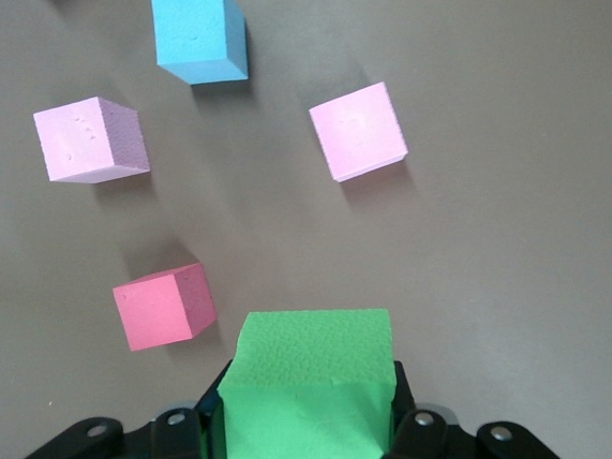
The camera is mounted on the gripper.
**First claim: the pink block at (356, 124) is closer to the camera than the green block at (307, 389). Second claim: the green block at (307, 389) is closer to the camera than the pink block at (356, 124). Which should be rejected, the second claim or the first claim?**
the first claim

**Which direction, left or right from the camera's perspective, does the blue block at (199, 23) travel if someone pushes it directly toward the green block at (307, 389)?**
right

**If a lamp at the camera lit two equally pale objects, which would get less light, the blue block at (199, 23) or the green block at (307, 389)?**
the blue block

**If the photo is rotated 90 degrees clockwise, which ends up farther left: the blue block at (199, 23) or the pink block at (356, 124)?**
the pink block

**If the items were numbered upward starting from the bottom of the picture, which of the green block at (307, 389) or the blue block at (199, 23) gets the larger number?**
the blue block

